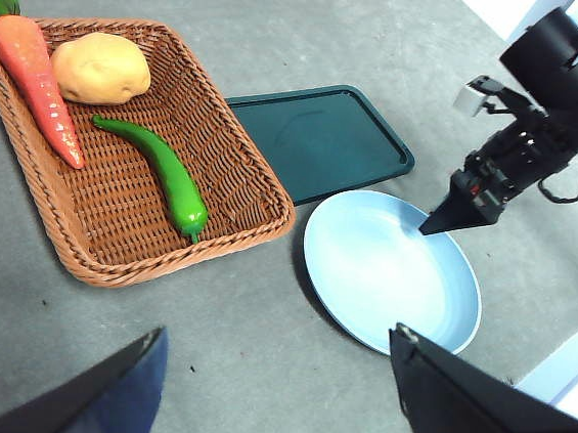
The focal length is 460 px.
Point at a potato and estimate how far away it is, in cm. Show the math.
Pixel: (101, 69)
Endpoints: (53, 68), (147, 68)
Span in pixels = 147 − 53 = 94 px
Real span ≈ 8.4 cm
Depth = focal length × real span ÷ span in pixels = 460 × 8.4 ÷ 94 = 41.1 cm
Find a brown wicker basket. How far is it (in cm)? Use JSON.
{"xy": [113, 234], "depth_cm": 39.4}
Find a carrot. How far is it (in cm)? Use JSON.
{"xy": [17, 36], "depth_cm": 39.4}
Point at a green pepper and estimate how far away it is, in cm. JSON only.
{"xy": [187, 207], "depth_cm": 39.8}
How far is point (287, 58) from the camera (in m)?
0.66
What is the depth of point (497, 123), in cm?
76.8
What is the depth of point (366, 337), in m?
0.43
